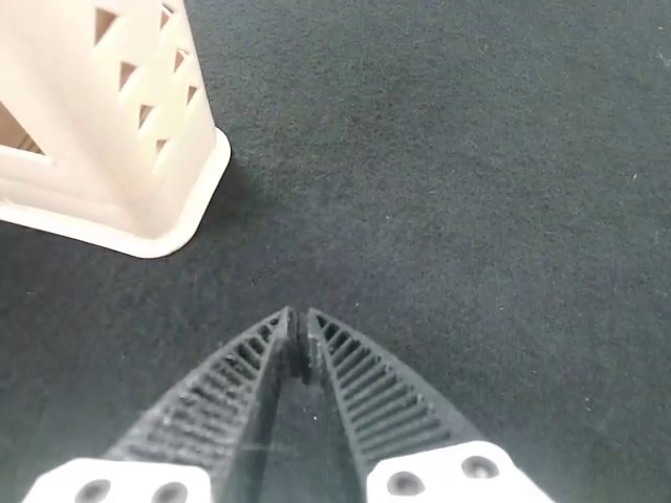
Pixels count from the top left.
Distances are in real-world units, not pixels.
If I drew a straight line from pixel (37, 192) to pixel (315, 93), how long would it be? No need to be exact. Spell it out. twelve centimetres
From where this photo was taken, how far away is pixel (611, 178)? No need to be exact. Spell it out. twenty-one centimetres
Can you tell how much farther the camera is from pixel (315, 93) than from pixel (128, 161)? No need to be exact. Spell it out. eight centimetres
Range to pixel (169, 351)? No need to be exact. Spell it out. seventeen centimetres
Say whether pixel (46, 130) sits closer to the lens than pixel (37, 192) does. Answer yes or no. yes
